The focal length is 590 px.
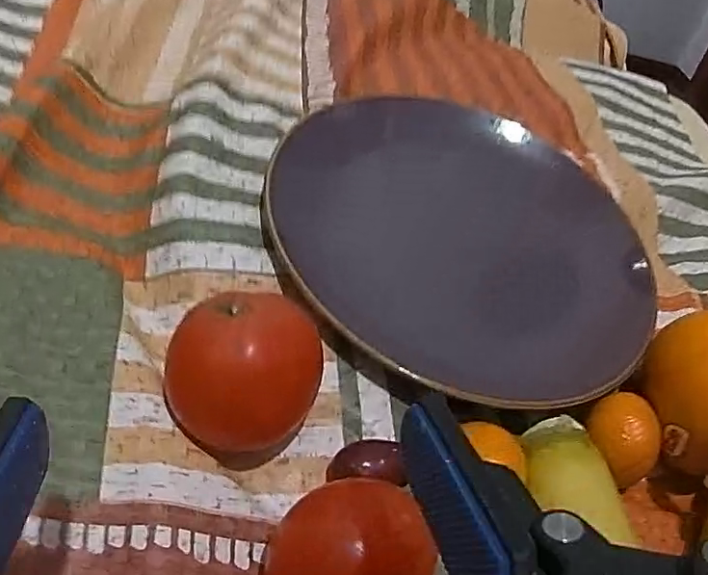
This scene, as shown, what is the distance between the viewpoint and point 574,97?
1.267ft

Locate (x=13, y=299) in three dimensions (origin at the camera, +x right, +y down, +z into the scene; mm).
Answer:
(-118, 5, 182)

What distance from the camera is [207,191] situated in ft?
0.79

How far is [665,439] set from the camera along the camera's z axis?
206mm

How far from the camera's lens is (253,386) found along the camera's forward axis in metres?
0.16

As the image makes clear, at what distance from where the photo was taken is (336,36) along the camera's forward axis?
0.35m

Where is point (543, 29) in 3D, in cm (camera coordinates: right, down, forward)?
(18.9, -23.5, 50.3)

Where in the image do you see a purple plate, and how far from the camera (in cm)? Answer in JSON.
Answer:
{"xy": [458, 248], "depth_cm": 26.7}

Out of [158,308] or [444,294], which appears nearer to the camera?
[158,308]

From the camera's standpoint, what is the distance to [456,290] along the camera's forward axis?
251 mm

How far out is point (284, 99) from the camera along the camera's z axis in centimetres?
30.4

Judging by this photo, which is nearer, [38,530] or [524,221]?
[38,530]

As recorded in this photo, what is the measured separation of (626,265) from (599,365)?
0.07 meters

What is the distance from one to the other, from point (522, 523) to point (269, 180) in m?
0.19

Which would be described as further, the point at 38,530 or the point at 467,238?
the point at 467,238

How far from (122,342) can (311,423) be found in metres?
0.07

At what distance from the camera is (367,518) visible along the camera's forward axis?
143mm
